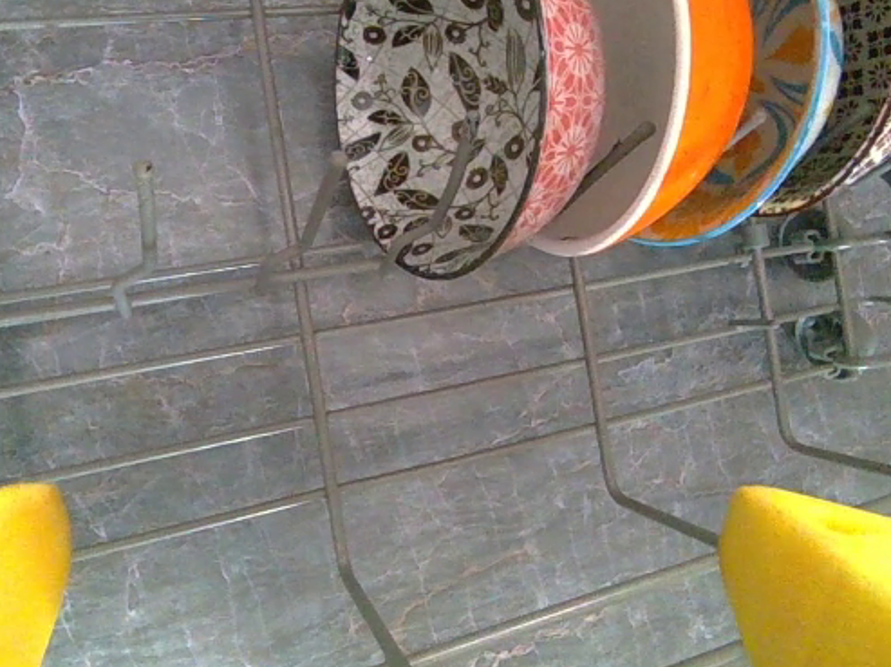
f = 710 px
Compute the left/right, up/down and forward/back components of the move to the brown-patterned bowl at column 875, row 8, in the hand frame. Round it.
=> Right: 5 inches, up: 2 inches, forward: 6 inches.
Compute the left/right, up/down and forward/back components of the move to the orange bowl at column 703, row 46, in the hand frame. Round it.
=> Right: 3 inches, up: 2 inches, forward: 4 inches.
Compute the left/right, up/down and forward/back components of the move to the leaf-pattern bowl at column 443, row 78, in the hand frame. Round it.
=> Right: 1 inch, up: 1 inch, forward: 8 inches.
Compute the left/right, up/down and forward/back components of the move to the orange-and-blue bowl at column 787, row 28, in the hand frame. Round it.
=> Right: 5 inches, up: 2 inches, forward: 6 inches.
